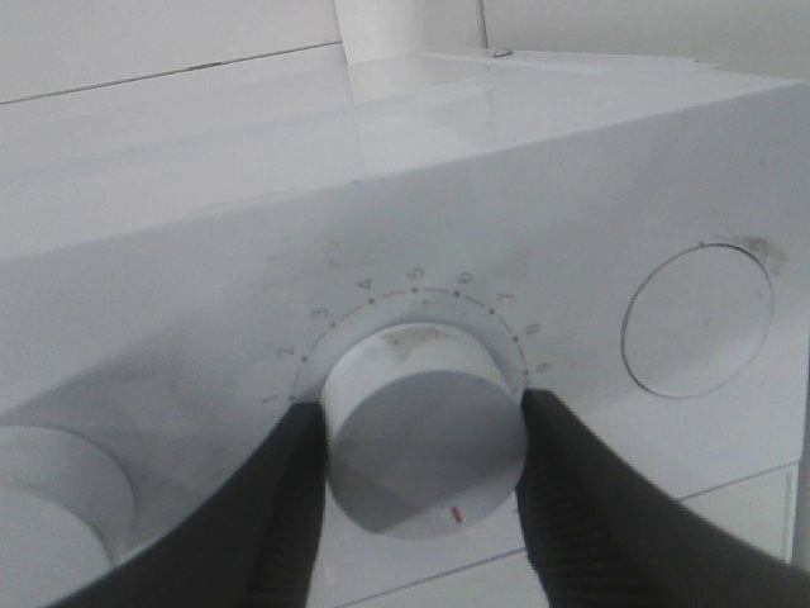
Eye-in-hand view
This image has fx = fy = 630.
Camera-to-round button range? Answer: about 133 mm
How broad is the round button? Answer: about 35 mm
